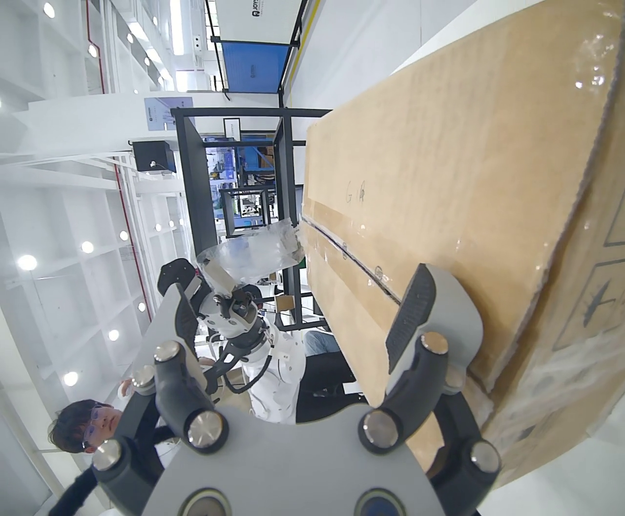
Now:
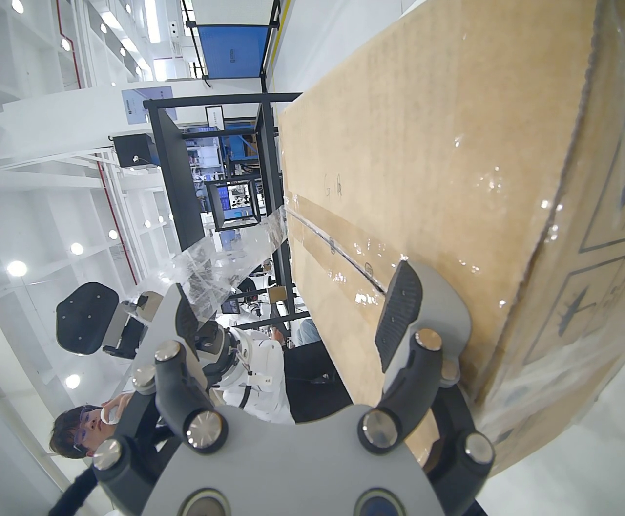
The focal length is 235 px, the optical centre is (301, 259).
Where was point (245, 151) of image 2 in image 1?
[259, 163]
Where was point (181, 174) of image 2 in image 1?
[200, 180]
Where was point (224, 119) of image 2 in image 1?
[241, 131]
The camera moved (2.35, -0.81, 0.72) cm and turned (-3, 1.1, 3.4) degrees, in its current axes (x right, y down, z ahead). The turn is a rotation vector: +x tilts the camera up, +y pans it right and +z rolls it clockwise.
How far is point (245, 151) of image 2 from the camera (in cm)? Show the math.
Match in image 1: (259, 163)
Lens distortion: small
Without the rotation = (259, 163) rotated by (3, -1.1, -3.4) degrees = (247, 151)
Disparity in x = 247 − 245 = 2 px, too small to triangulate
Depth ≈ 396.6 cm
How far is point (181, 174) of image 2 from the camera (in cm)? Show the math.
Match in image 1: (200, 180)
Lens distortion: small
Without the rotation = (200, 180) rotated by (3, -1.1, -3.4) degrees = (188, 172)
Disparity in x = 188 − 181 = 7 px, too small to triangulate
Depth ≈ 88.2 cm
